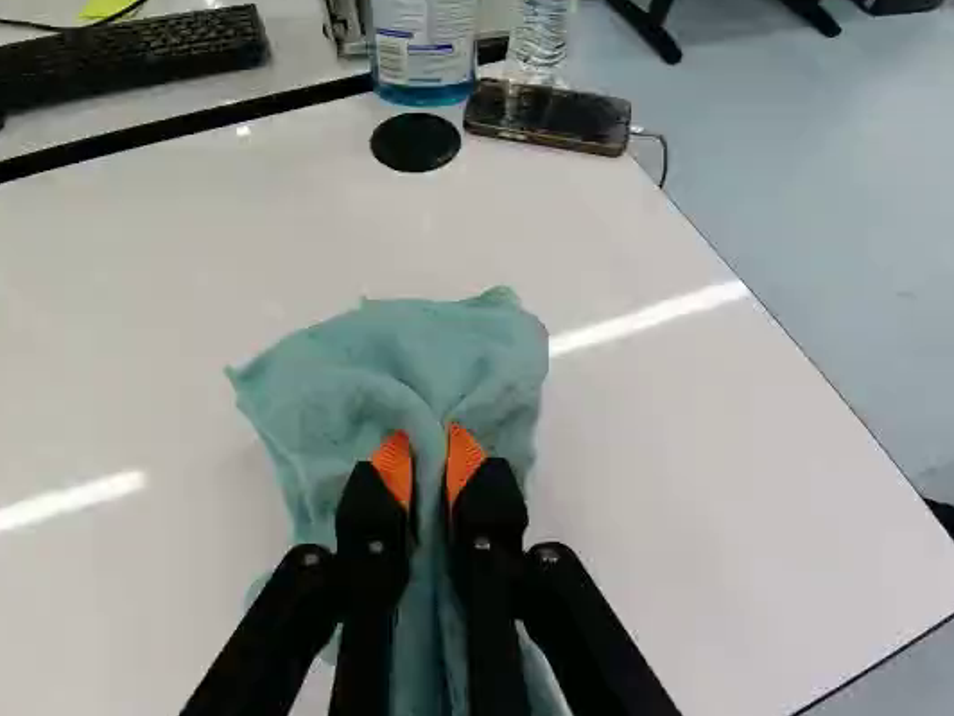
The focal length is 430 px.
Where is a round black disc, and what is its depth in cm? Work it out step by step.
Location: (415, 140)
Opposite edges: (372, 142), (459, 142)
Span in the image = 459 - 372 = 87 px
Real span ≈ 8.7 cm
Depth = focal length · real span / span in the image = 430 · 8.7 / 87 = 43.0 cm
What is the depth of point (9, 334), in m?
0.326
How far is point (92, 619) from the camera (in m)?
0.238
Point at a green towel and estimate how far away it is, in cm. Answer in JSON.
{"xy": [386, 366], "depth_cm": 16.5}
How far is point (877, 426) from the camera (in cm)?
111.0
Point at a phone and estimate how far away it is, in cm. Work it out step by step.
Location: (506, 110)
Opposite edges: (468, 102), (627, 129)
Span in the image = √((627 - 468)² + (129 - 102)²) = 161 px
Real span ≈ 16.0 cm
Depth = focal length · real span / span in the image = 430 · 16.0 / 161 = 42.7 cm
